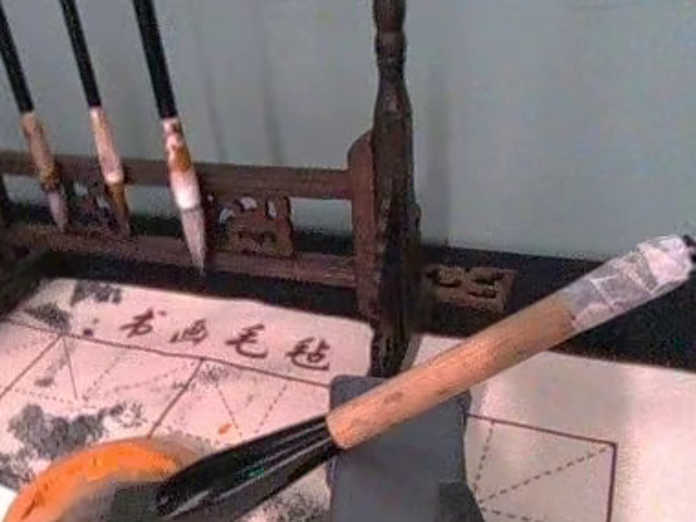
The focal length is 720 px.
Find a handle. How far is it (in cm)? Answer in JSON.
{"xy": [656, 266], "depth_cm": 18.8}
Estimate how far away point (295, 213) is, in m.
0.488
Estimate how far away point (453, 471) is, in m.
0.231
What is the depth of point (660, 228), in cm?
39.8
